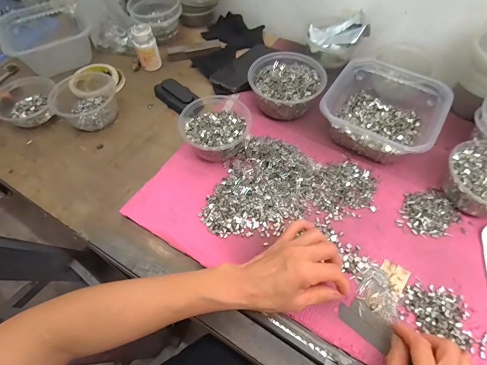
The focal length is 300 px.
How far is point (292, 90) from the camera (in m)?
0.523
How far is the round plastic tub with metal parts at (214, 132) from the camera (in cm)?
51.3
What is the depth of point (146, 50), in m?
0.621
